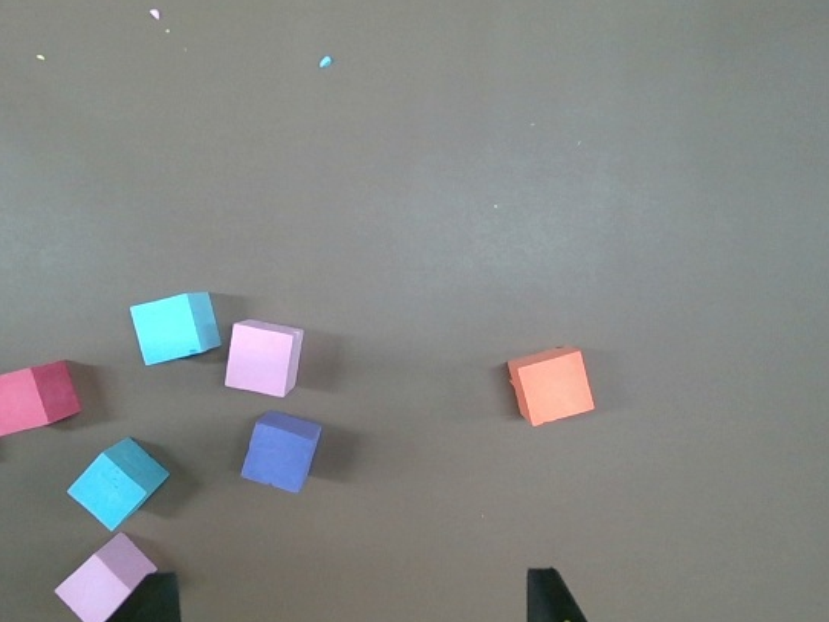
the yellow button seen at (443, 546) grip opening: no yellow button in this image
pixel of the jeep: not visible
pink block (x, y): (263, 359)
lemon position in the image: not in frame
